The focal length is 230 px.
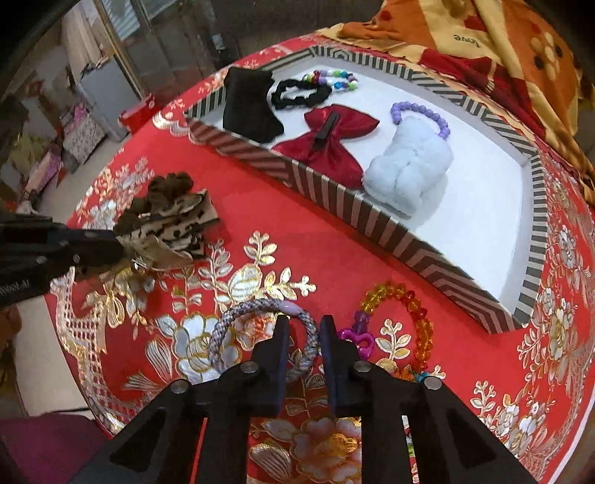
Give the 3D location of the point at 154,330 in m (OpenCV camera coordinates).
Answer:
(-0.107, 0.048, 0.140)

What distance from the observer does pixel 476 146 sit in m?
0.170

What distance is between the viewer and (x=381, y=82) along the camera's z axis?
0.711ft

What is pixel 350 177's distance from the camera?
0.146 metres

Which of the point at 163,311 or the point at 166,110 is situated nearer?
the point at 163,311

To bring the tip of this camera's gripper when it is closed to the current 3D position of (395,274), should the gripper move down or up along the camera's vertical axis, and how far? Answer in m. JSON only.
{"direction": "up", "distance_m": 0.030}

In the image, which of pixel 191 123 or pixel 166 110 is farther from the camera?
pixel 166 110

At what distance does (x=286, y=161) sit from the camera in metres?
0.131

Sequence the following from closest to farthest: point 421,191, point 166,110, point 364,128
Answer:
point 421,191 < point 364,128 < point 166,110

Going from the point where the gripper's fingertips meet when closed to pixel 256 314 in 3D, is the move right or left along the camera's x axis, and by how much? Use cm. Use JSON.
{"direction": "left", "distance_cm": 2.8}

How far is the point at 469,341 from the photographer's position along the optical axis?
4.61 inches

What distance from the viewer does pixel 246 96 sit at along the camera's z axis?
6.58 inches

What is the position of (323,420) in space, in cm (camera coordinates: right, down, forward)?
(1.4, 9.2, 11.3)

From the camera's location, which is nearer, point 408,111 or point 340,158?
point 340,158

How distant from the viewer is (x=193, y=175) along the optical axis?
0.611 feet

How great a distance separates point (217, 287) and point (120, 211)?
0.161 m

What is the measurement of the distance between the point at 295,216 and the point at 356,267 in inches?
2.17

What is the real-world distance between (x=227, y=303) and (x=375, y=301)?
0.305 feet

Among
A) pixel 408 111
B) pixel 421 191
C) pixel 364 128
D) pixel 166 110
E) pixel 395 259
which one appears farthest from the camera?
pixel 166 110

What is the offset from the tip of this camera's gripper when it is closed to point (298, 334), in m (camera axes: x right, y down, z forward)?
(-0.002, 0.005, 0.003)

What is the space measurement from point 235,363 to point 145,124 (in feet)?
1.078

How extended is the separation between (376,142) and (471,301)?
15.0 centimetres

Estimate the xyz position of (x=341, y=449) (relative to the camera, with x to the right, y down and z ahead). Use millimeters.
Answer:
(25, 112, 104)

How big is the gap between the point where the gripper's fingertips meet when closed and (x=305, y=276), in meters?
0.032

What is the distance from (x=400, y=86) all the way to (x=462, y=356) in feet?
0.998

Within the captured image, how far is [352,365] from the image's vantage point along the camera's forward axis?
7.8 cm

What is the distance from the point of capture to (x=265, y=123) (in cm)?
17.4
